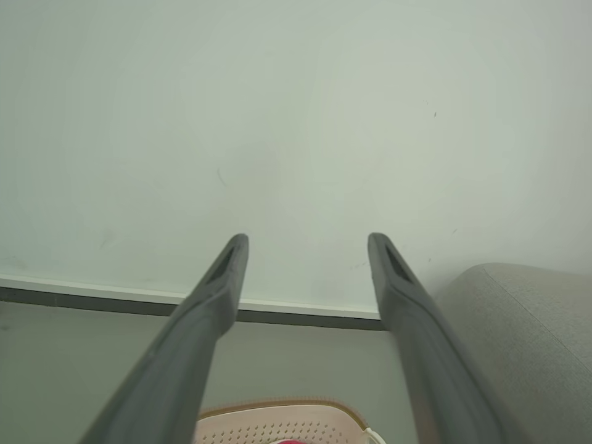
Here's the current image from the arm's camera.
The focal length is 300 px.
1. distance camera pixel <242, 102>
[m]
0.523 meters.
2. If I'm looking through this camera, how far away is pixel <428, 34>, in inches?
Looks like 20.6 inches.
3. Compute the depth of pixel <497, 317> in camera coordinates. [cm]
The camera is 53.0 centimeters from pixel <497, 317>.
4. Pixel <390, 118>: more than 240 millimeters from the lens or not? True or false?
true
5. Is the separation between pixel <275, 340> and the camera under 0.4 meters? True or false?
false
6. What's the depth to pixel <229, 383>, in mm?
I'd say 570 millimeters.
